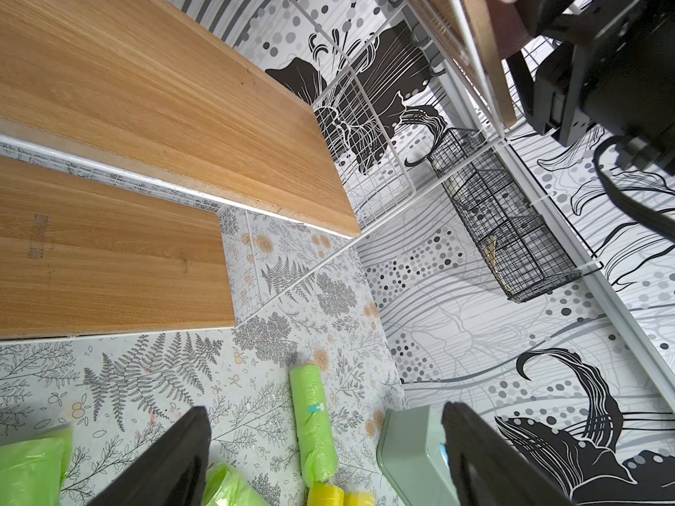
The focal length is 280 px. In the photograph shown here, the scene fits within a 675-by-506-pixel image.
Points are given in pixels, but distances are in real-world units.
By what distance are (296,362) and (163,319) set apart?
0.232 m

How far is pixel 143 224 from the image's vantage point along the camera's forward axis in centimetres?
37.8

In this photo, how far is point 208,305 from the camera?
40.0 centimetres

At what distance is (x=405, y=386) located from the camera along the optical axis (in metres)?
0.787

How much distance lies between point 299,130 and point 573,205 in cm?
61.6

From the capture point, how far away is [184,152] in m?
0.174

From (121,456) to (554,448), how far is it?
2.428ft

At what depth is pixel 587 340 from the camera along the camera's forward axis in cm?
58.4

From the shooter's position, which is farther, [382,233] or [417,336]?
[382,233]

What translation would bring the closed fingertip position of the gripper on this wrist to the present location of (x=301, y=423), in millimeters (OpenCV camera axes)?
(-50, 185, 323)

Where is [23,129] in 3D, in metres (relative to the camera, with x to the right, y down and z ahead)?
(-0.134, -0.050, 0.115)

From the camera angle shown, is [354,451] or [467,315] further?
[467,315]

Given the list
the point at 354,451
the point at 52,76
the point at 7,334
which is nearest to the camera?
the point at 52,76

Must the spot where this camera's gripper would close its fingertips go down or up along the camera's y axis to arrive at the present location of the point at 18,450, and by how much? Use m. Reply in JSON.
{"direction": "down", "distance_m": 0.084}

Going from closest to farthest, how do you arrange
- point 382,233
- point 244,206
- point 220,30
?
point 244,206 → point 220,30 → point 382,233

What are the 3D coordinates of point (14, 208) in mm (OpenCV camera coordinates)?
(-338, -44, 282)

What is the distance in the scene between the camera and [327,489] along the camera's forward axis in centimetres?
37.8

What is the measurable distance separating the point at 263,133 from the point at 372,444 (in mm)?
545

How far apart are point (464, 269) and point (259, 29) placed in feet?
2.130

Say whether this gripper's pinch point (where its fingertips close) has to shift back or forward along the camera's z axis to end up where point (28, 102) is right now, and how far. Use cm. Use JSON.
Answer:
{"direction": "forward", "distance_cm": 2.4}

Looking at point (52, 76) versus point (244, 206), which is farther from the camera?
point (244, 206)

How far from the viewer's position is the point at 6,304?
9.68 inches

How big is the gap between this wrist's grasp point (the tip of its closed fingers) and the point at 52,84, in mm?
187

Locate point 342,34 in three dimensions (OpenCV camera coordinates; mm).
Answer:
(7, -325, 457)

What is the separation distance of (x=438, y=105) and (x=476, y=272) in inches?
14.99

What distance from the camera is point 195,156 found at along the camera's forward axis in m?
0.180

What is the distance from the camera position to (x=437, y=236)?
80.2 centimetres
